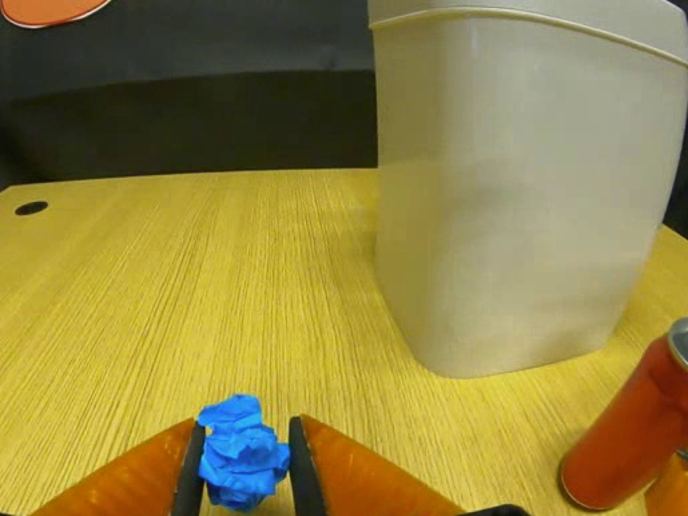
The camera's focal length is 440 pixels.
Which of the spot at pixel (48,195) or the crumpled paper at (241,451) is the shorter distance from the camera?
crumpled paper at (241,451)
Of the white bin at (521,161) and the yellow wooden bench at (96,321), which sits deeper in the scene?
yellow wooden bench
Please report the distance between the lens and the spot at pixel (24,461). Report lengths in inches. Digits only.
6.3
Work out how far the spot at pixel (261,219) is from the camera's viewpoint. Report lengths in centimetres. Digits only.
47.7
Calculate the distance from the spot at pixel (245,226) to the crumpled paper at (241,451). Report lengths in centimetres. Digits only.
36.8
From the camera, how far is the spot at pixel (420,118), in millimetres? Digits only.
221
